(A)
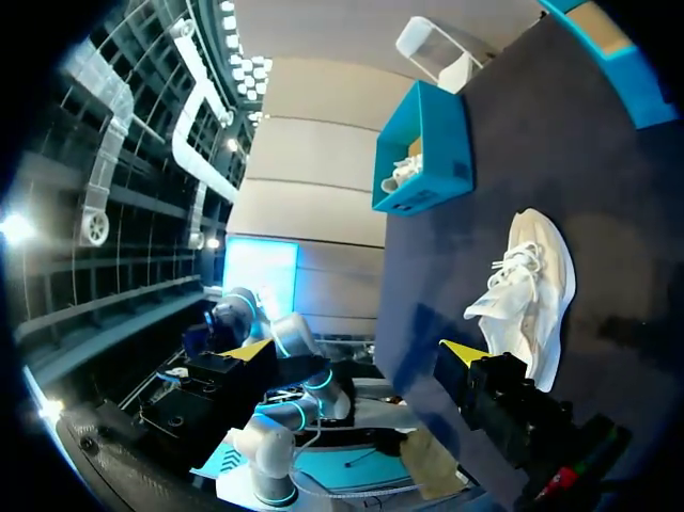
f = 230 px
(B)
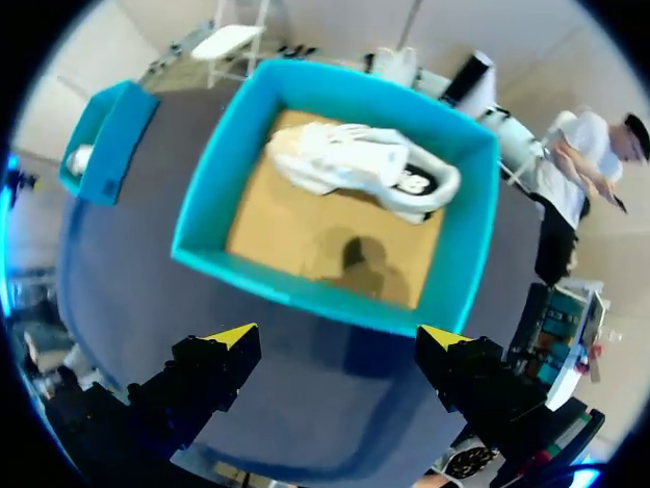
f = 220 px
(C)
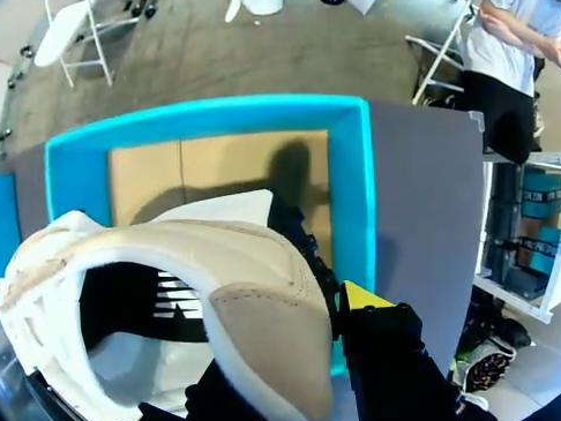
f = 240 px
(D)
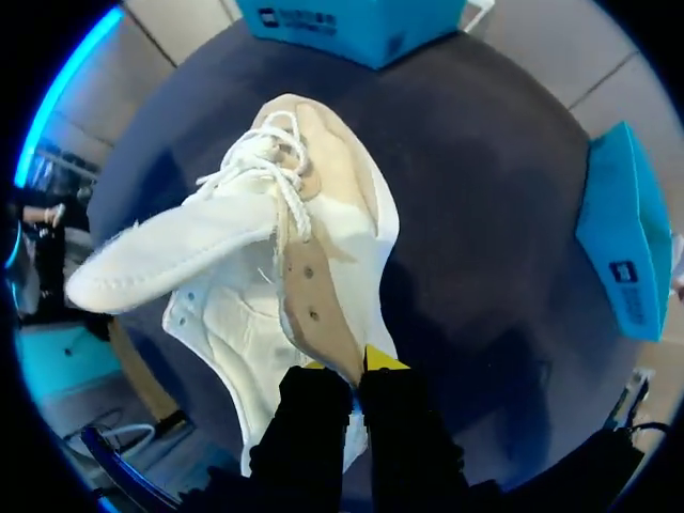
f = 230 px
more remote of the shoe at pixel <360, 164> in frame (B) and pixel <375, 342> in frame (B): pixel <375, 342> in frame (B)
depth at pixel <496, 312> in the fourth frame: 0.234 metres
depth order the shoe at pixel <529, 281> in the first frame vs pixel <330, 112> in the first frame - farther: pixel <330, 112> in the first frame
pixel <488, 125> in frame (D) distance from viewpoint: 0.247 metres
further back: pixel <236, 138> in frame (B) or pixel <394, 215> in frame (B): pixel <394, 215> in frame (B)
